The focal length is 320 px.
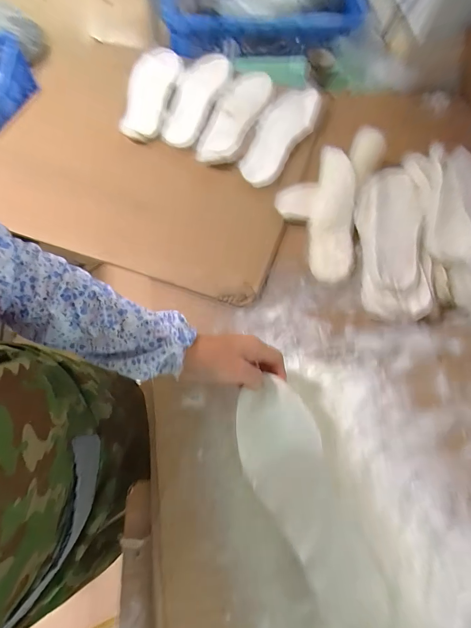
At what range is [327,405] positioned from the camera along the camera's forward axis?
416 millimetres

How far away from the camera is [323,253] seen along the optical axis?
53.4 centimetres

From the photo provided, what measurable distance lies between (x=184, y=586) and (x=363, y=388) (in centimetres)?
30.7

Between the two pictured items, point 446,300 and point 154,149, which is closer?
point 446,300

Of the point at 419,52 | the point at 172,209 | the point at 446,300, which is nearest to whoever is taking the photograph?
the point at 446,300

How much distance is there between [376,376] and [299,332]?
0.403 feet

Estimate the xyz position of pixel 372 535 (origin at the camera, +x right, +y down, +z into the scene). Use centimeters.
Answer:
(15.1, 24.4, 35.2)

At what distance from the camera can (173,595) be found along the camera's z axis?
13.42 inches

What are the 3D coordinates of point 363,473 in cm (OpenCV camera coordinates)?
(15.4, 19.1, 38.3)

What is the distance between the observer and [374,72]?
67.9 cm

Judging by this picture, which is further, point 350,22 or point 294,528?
point 350,22

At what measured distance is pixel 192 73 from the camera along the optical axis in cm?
70.9

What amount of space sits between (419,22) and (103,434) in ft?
3.236

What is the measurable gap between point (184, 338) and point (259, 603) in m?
0.291

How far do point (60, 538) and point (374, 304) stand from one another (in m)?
0.478

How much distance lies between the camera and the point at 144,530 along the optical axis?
385 mm

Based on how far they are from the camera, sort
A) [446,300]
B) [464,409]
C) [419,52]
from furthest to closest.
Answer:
1. [419,52]
2. [446,300]
3. [464,409]

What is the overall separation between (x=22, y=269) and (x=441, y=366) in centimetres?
48.1

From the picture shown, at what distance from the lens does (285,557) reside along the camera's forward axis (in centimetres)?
33.9

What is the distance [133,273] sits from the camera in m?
0.526

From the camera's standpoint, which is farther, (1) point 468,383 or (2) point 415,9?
(2) point 415,9

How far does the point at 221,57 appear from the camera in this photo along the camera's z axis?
2.256 feet

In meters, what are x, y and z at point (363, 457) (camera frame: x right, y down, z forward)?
(0.156, 0.175, 0.390)
